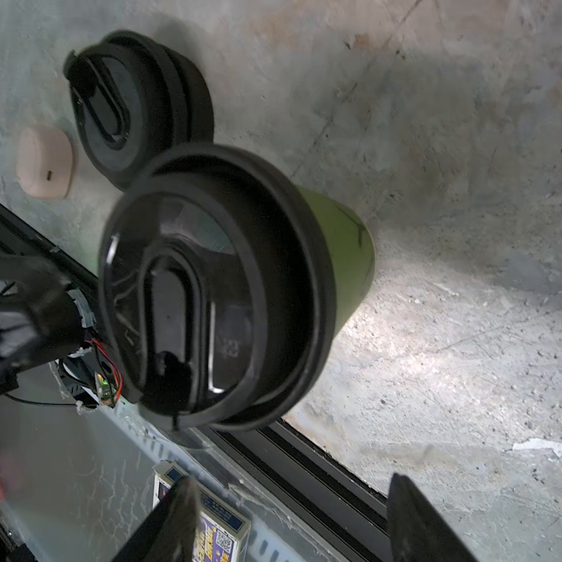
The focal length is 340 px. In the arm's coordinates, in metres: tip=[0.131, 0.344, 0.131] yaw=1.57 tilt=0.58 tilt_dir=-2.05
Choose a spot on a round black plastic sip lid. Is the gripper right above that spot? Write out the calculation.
Round black plastic sip lid: at (217, 278)
Going straight down, the gripper lands at: (394, 352)
Gap right in the picture ≈ -0.020 m
Gap up in the picture ≈ 0.055 m
Picture right, in the arm's axes = (cos(yaw), sin(yaw)) = (cos(1.57), sin(1.57)) = (0.001, 1.000)
Picture up, in the arm's axes = (-sin(yaw), cos(yaw)) = (-1.000, 0.001)
Move = gap right · picture right + gap up · picture up = -0.020 · (0.001, 1.000) + 0.055 · (-1.000, 0.001) = (-0.055, -0.020) m
Target = tip + move = (0.131, 0.344) + (-0.055, -0.020) = (0.076, 0.324) m
Distance to move = √((-0.055)² + (-0.020)²) = 0.059 m
Lined up (within 0.02 m)? 0.059 ≥ 0.02, so no
